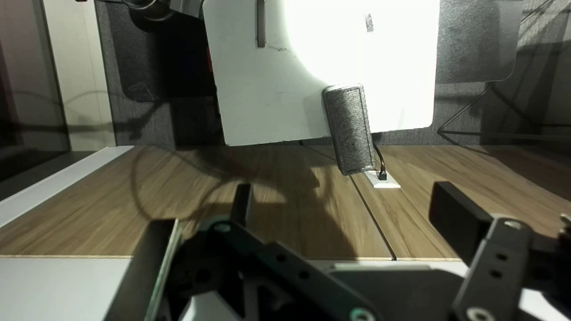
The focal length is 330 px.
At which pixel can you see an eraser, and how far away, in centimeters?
(349, 129), 45.2 centimeters

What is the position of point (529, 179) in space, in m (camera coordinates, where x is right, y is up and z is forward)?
(0.829, -0.066, 1.110)

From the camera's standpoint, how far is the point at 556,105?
1414 mm

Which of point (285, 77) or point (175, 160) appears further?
point (175, 160)

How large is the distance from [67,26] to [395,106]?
4.811ft

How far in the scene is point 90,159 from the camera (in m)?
1.380

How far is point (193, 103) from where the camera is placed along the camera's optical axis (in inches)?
59.02

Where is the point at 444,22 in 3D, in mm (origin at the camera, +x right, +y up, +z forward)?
(235, 202, 480)

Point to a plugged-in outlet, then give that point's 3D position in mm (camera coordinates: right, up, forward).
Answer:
[385, 183], at (331, -78, 1078)

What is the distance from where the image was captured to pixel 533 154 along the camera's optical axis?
138.0 cm

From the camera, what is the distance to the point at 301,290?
7.9 cm

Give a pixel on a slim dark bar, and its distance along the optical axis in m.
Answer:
[260, 27], 0.429 m

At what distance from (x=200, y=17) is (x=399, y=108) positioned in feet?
0.983

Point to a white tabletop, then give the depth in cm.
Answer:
[267,102], 46.5 cm

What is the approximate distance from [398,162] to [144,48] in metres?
1.050

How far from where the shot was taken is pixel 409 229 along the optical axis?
79.9cm

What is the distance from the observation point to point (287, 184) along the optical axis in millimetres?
1077

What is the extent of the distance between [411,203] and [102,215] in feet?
2.829

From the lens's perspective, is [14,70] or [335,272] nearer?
[335,272]

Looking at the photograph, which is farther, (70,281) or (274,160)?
(274,160)

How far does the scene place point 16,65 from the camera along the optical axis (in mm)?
1405
